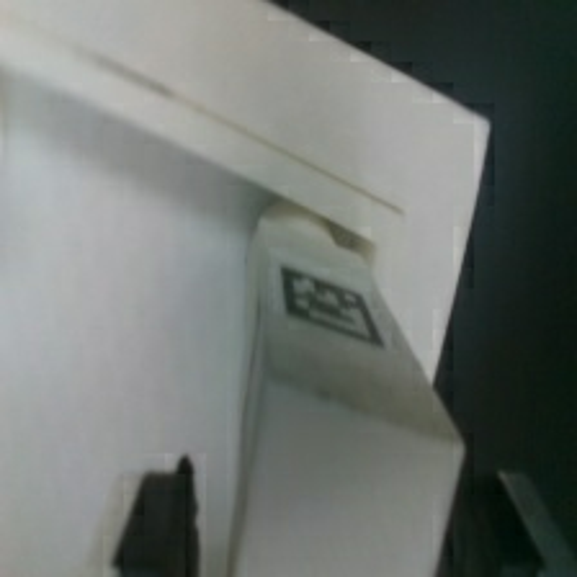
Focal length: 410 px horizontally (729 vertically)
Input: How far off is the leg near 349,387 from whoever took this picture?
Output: about 6.9 cm
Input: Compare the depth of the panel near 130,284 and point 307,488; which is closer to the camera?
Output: point 307,488
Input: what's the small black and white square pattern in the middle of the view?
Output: It looks like a printed fiducial marker.
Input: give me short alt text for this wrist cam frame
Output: Blurry close-up of a white block-like part against a larger white piece, with dark gripper fingers at the bottom edge.
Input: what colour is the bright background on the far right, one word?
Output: Dark
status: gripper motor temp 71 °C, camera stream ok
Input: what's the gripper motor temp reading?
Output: 71 °C
